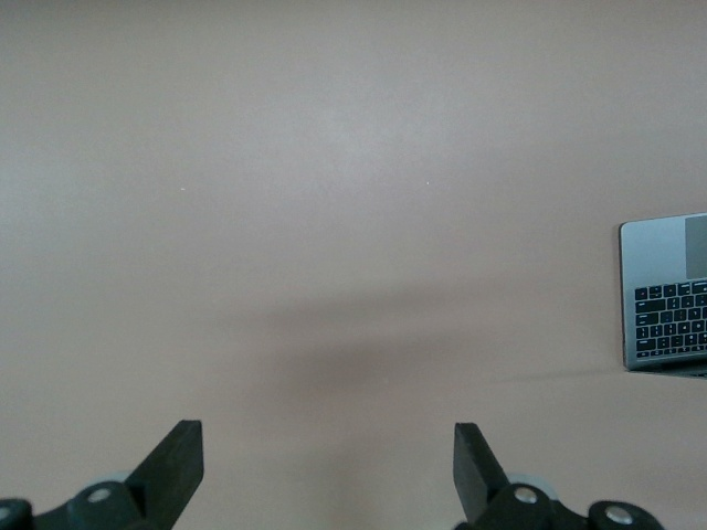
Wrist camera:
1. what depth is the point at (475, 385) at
The point at (475, 385) sits about 23.9 in away.
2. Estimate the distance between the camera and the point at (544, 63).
Depth: 21.2 in.
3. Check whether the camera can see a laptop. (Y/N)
Y.
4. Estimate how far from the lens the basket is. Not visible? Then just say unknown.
unknown
